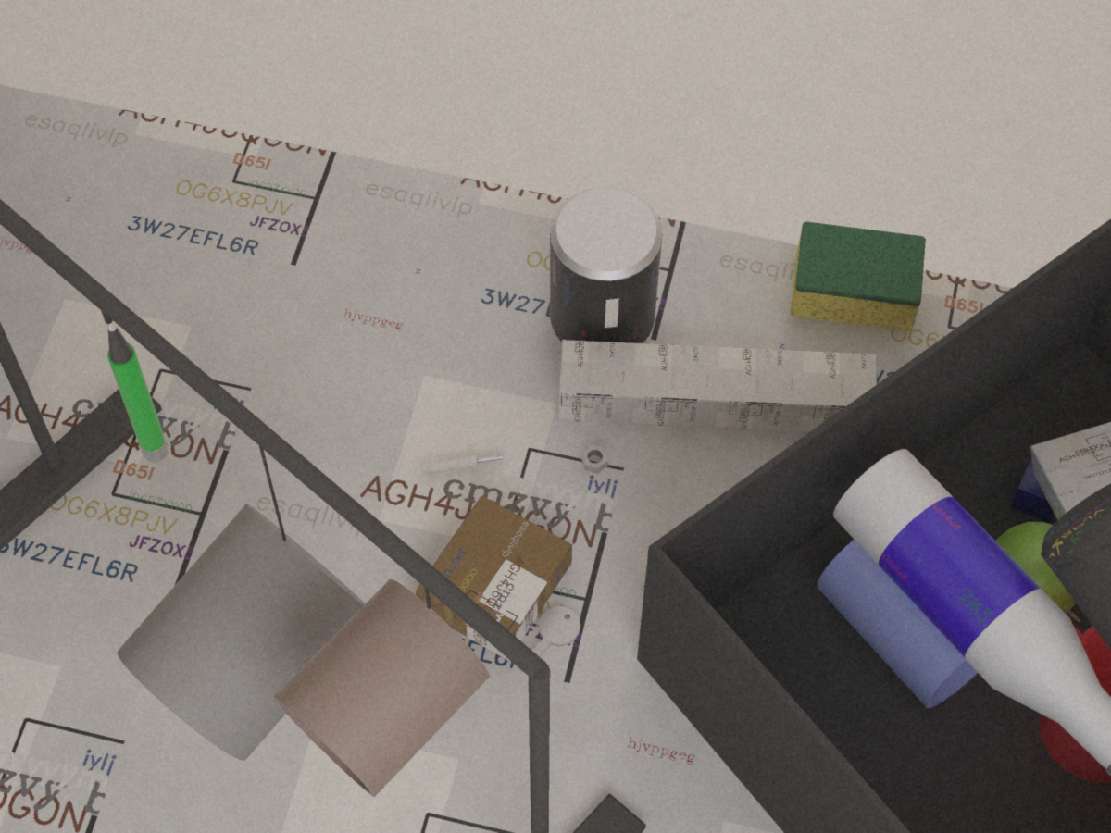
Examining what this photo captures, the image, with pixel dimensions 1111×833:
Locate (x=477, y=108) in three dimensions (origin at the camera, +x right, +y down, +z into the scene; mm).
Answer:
(-92, -362, 2412)

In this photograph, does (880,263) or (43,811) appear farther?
(880,263)

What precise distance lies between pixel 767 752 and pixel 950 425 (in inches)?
11.53

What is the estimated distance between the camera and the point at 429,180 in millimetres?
1503

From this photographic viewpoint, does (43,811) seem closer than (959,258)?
Yes

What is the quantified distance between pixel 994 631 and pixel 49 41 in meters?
1.651

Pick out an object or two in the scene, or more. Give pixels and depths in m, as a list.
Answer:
- mug (382, 686): 0.952 m
- box (708, 385): 1.376 m

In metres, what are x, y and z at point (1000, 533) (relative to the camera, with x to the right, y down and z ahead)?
(0.295, 0.078, 1.364)

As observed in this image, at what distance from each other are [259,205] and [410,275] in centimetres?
12.7

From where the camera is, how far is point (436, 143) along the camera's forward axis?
2.387 meters

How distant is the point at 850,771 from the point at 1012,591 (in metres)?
0.151

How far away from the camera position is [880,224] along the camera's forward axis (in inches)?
91.97

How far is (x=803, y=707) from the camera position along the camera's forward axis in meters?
1.304

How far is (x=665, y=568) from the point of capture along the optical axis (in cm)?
117.2

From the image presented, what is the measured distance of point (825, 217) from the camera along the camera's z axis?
2340 mm

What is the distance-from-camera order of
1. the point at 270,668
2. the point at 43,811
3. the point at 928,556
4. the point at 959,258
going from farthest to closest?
the point at 959,258
the point at 43,811
the point at 928,556
the point at 270,668

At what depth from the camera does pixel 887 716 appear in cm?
130.1

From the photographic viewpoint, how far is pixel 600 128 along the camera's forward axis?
7.873ft
